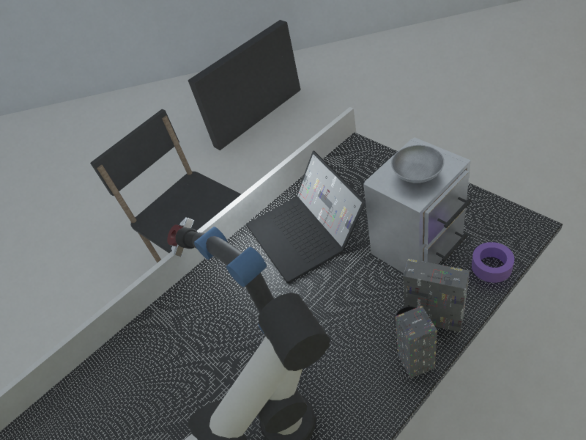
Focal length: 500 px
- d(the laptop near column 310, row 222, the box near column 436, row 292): 0.59 m
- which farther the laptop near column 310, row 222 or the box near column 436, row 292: the laptop
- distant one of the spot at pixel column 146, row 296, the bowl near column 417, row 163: the spot at pixel column 146, row 296
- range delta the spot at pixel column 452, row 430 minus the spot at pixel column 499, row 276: 0.50 m
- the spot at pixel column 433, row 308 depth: 1.36 m
